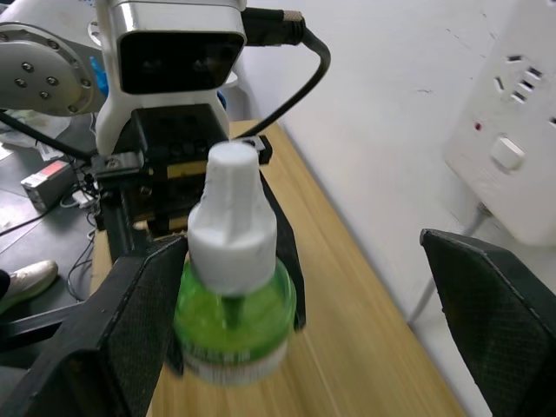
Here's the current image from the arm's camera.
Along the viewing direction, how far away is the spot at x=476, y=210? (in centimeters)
approx. 23.5 centimeters
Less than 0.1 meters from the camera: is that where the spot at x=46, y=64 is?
no
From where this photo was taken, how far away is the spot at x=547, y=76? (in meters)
approx. 0.154 meters
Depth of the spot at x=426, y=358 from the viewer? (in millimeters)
approx. 303 millimeters
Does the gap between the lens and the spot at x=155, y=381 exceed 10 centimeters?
no
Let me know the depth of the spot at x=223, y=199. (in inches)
approx. 3.4 inches
